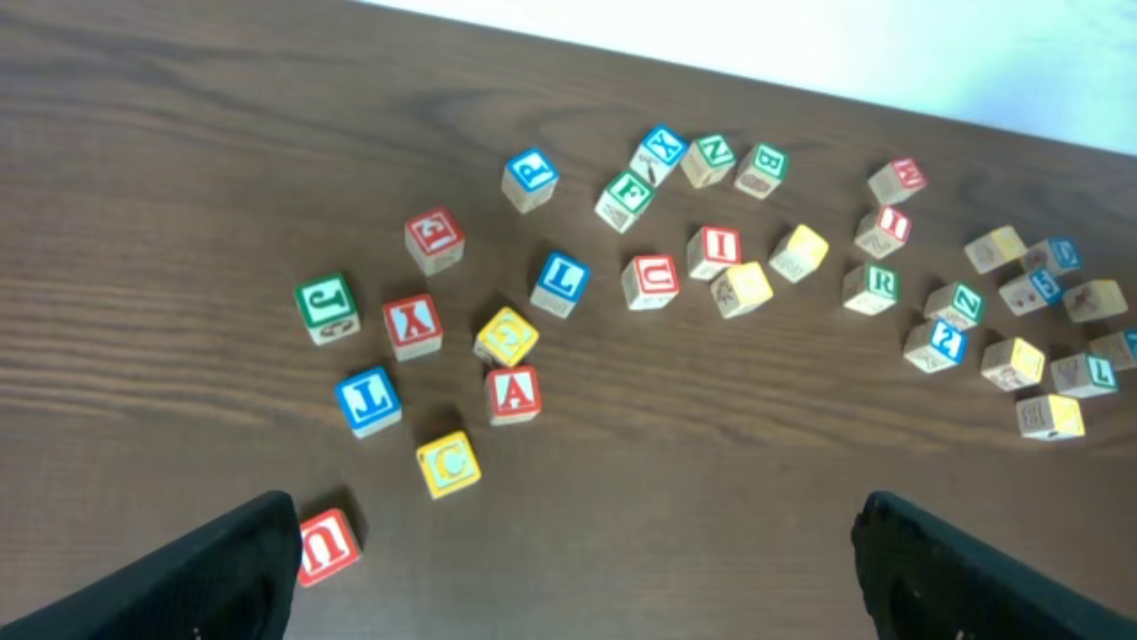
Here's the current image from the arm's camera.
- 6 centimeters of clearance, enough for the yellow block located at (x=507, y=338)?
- Yes
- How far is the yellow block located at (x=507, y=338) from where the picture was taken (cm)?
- 37.4 centimeters
